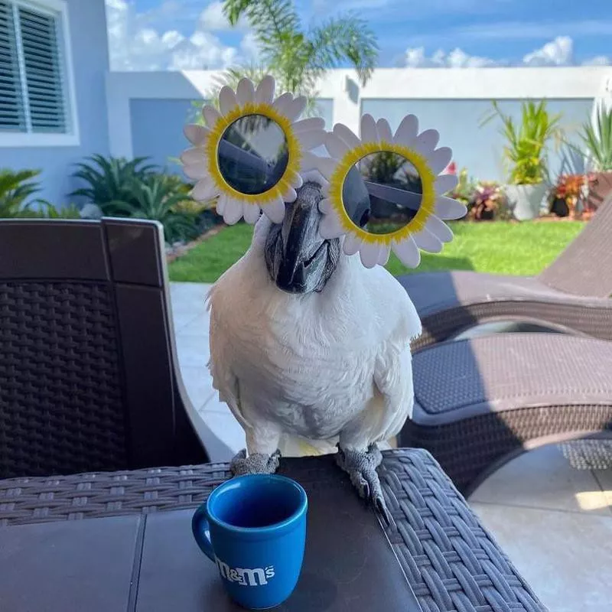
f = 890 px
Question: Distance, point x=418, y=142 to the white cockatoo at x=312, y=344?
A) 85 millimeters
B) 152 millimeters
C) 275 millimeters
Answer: B) 152 millimeters

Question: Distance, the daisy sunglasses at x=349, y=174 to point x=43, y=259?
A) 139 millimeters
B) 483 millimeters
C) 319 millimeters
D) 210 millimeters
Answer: C) 319 millimeters

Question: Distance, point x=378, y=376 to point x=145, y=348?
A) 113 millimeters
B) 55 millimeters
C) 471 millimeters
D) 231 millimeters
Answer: D) 231 millimeters

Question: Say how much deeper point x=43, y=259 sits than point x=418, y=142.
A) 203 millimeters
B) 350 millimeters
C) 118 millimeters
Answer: A) 203 millimeters

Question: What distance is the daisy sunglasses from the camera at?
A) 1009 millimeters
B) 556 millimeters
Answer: B) 556 millimeters

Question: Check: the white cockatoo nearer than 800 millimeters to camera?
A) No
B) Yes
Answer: B) Yes

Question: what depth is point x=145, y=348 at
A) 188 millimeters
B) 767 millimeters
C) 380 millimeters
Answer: B) 767 millimeters

